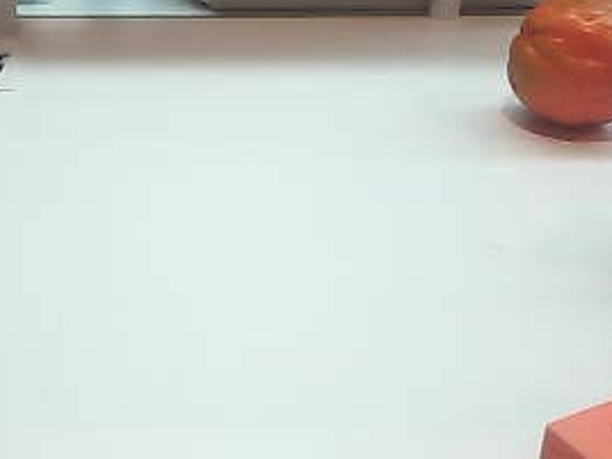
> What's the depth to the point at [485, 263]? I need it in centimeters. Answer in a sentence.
It's 50.2 cm away.
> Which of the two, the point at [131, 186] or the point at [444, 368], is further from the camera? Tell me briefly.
Looks like the point at [131, 186].
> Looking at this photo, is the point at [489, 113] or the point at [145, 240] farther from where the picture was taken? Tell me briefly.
The point at [489, 113].
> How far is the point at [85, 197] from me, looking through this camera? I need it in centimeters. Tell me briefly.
Close to 53.6 cm.
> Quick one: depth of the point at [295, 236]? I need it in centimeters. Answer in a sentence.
Its depth is about 51.4 cm.
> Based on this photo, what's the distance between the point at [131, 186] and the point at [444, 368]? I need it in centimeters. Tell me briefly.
Approximately 21.2 cm.
